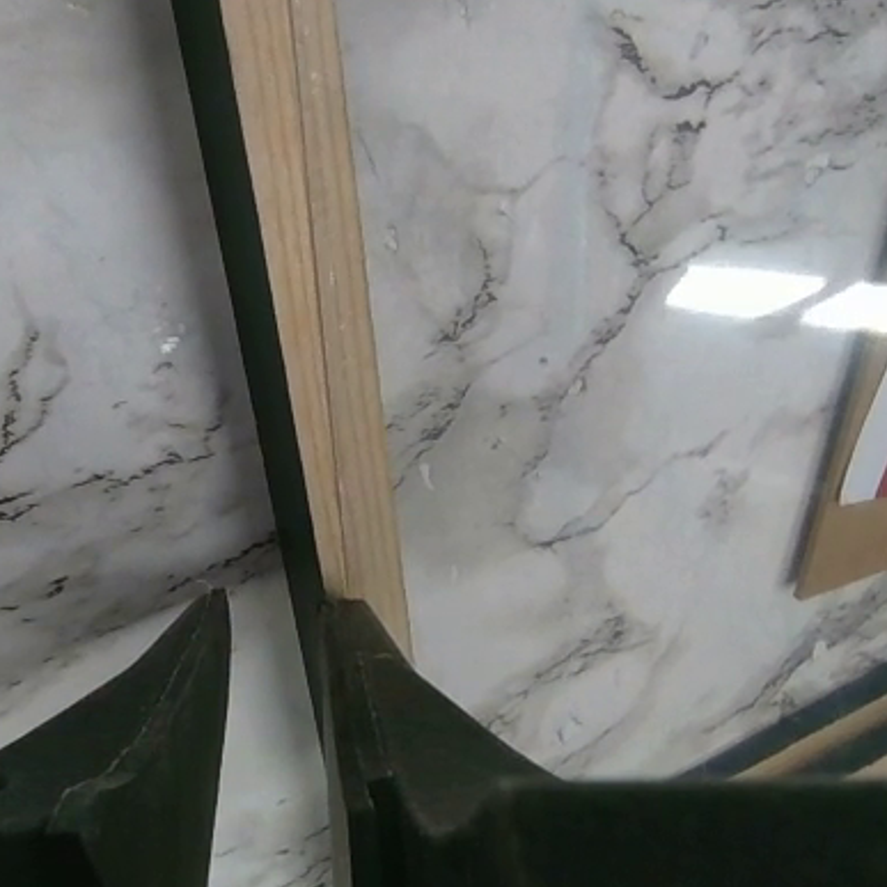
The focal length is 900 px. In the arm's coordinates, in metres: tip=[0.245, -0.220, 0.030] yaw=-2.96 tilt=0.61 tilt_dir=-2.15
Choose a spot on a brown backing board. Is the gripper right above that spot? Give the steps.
Brown backing board: at (856, 542)
Going straight down, the gripper lands at: (242, 572)
Error right in the image ≈ 0.172 m
Error up in the image ≈ -0.032 m (as if seen from straight overhead; perspective puts the point's pixel above the landing spot)
Image right, in the arm's axes = (cos(yaw), sin(yaw)) = (cos(-2.96), sin(-2.96)) = (-0.984, -0.181)
Image up, in the arm's axes = (-sin(yaw), cos(yaw)) = (0.181, -0.984)
Move = error right × image right + error up × image up = 0.172 × (-0.984, -0.181) + (-0.032) × (0.181, -0.984) = (-0.175, 0.000) m
New position = tip + move = (0.245, -0.220) + (-0.175, 0.000) = (0.070, -0.220) m
Distance to move = √((-0.175)² + 0.000²) = 0.175 m
Lined up (within 0.02 m)? 0.175 ≥ 0.02, so no
